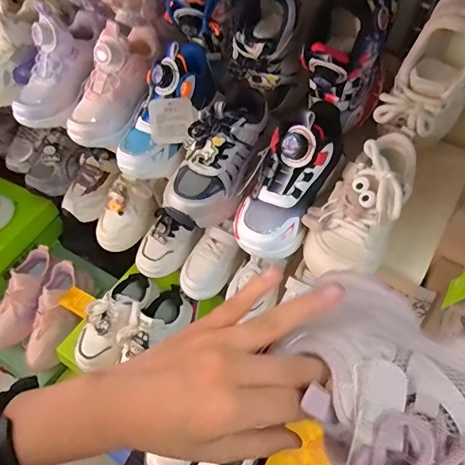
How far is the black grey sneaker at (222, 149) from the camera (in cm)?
47.3
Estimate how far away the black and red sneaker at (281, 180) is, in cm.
45.3
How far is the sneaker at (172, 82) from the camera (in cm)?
52.2
